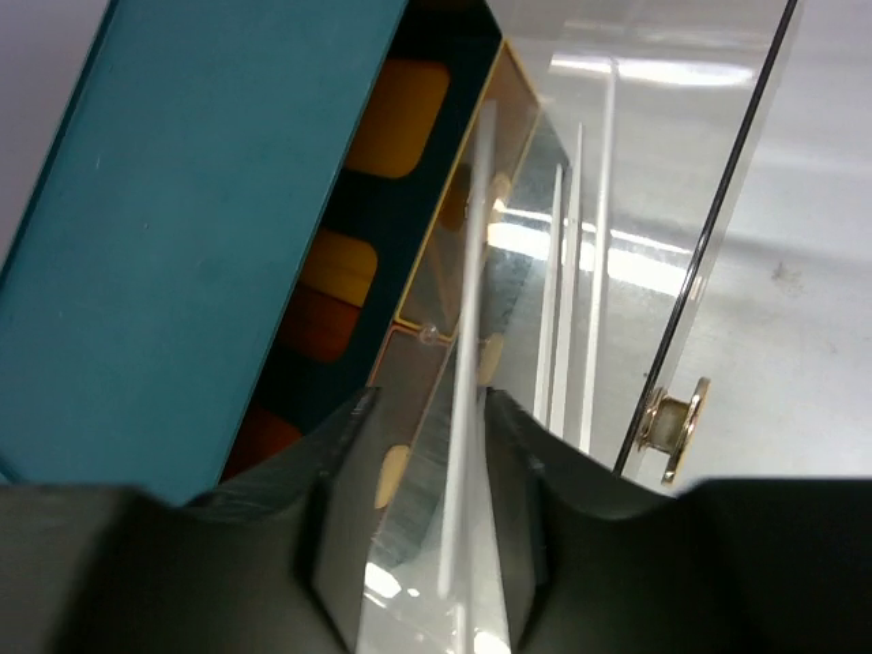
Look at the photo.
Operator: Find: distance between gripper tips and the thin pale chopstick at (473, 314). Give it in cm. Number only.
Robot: 21.3
